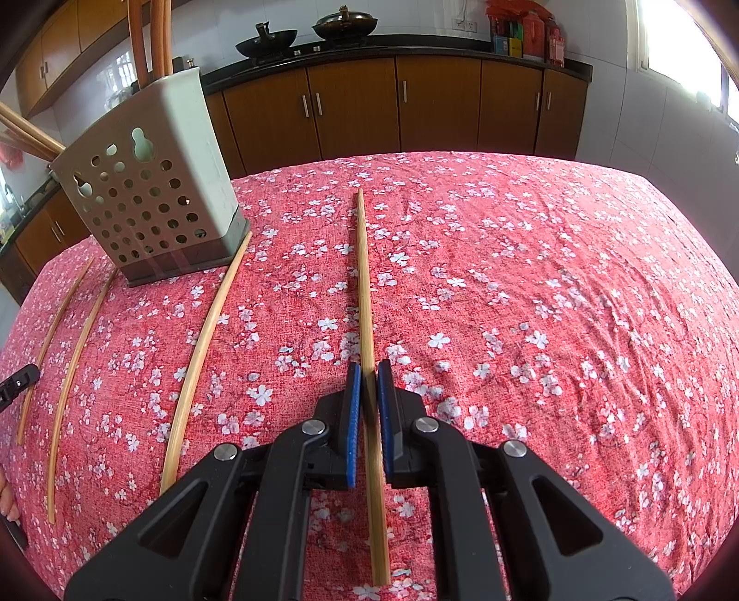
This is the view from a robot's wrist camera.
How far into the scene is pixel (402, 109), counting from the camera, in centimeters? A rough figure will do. ~106 centimeters.
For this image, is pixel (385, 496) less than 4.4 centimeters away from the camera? Nope.
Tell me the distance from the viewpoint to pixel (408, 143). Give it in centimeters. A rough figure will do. ~120 centimeters.
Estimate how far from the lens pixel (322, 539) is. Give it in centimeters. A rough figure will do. ~8 centimeters.
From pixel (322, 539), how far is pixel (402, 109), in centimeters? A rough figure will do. ~137 centimeters.
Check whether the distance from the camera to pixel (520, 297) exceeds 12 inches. Nope.
